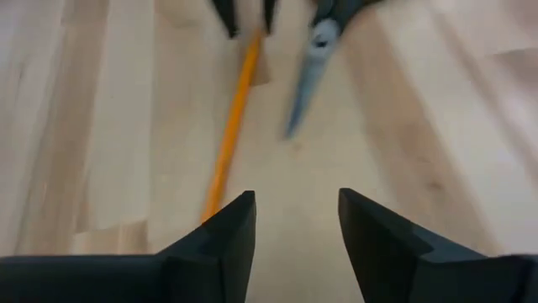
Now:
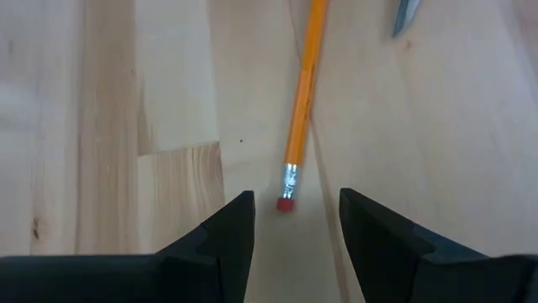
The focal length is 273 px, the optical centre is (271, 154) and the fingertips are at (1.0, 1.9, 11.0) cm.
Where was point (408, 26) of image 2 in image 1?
[297, 128]
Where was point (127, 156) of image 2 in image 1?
[65, 235]
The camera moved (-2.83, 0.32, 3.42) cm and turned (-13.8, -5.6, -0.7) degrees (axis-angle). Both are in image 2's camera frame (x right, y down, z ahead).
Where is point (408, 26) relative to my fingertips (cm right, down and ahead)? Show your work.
In image 1: (297, 128)
Lens distortion: small
Corrected for the turn = (297, 128) rotated by (13.8, 5.6, 0.7) degrees = (327, 58)
Shift in x = 327 − 408 = -81 px
Pixels from centre = 327 − 271 = 56 px
Depth = (focal length × move right − pixels from centre × move ahead) ÷ shift = (273 × (-2.83) − 56 × 3.42) ÷ (-81) = (-772.59 − 191.52) ÷ (-81) = -964.11 ÷ (-81) = 11.9 cm
Right of the camera = (x − centre x) × depth ÷ focal length = (408 − 271) × 11.9 ÷ 273 = 6.0 cm
Down from the camera = (y − centre y) × depth ÷ focal length = (26 − 154) × 11.9 ÷ 273 = -5.6 cm
From the fingertips = (right, down, depth) − fingertips = (6.0, -5.6, 11.9) − (1.0, 1.9, 11.0) = (5.0, -7.5, 0.9) cm
Between the fingers? no
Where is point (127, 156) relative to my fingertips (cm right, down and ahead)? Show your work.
In image 1: (65, 235)
Lens distortion: small, but there's too little parallax to triangulate reliably
Estimated depth ≈ 12.4 cm
Right of the camera = (x − centre x) × depth ÷ focal length = (127 − 271) × 12.4 ÷ 273 = -6.5 cm
Down from the camera = (y − centre y) × depth ÷ focal length = (156 − 154) × 12.4 ÷ 273 = 0.1 cm
From the fingertips = (right, down, depth) − fingertips = (-6.5, 0.1, 12.4) − (1.0, 1.9, 11.0) = (-7.5, -1.8, 1.4) cm
Between the fingers? no
